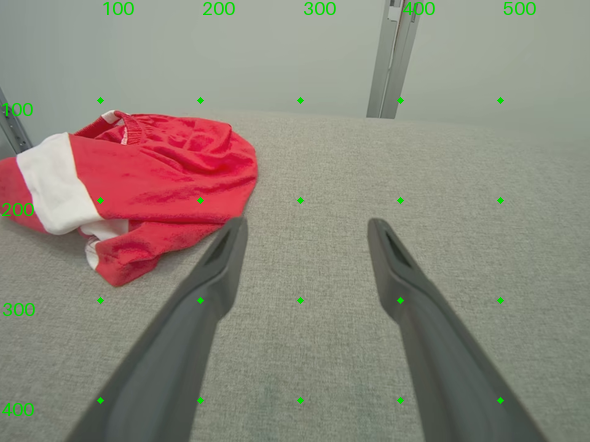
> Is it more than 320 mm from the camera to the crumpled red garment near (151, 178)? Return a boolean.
False
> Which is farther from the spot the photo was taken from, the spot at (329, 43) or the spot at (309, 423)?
The spot at (329, 43)
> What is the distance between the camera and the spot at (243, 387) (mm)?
Approximately 161 mm
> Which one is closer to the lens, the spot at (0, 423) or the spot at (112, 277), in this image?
The spot at (0, 423)
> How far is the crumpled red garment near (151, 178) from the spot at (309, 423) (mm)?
Approximately 207 mm
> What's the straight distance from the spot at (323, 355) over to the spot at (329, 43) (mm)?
Approximately 671 mm
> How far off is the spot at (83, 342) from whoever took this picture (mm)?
Approximately 175 mm
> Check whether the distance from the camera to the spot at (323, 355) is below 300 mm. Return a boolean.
True
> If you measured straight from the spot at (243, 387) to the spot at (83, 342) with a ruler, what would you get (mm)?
Approximately 100 mm
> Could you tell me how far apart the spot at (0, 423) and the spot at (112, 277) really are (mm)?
Approximately 90 mm
